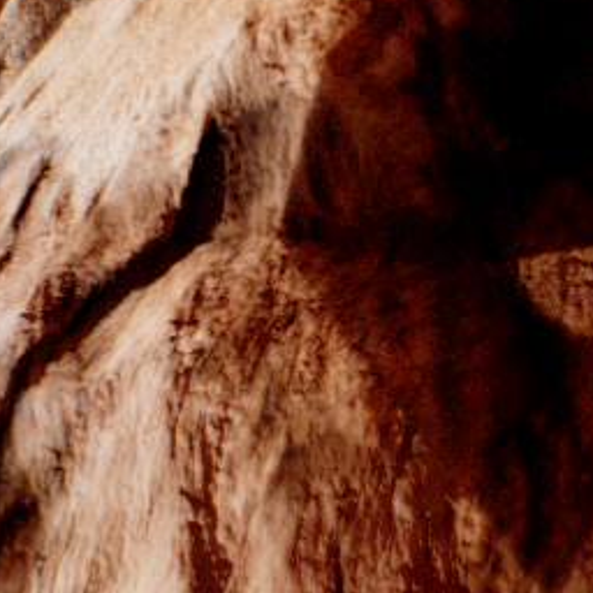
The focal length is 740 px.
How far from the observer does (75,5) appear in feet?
26.8

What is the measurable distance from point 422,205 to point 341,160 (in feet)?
1.35

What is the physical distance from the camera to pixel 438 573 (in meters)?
2.30

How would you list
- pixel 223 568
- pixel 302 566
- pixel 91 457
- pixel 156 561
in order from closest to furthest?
pixel 302 566 → pixel 223 568 → pixel 156 561 → pixel 91 457

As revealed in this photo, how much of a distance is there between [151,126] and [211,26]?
2.08ft

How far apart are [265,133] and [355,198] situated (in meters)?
0.56

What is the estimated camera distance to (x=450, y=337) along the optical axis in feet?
9.10

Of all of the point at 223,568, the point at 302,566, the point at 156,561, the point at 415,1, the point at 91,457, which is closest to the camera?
the point at 302,566

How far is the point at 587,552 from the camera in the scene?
2.11 m

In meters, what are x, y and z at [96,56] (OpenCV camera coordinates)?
(-1.42, -1.80, 6.25)

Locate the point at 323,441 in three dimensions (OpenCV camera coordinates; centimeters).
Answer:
(11, 53, 270)

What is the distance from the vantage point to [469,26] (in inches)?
132

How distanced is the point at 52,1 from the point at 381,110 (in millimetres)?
6056

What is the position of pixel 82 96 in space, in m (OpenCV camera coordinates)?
(-1.43, -1.41, 5.87)

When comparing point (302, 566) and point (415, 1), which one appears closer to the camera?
point (302, 566)

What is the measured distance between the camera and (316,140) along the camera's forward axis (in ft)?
11.3

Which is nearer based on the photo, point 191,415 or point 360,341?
point 360,341

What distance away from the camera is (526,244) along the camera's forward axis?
3058mm

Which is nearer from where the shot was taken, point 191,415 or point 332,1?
point 191,415

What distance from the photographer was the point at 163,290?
152 inches

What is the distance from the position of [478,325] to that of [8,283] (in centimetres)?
309

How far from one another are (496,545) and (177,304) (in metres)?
1.97

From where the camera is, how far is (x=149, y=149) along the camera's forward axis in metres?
4.39
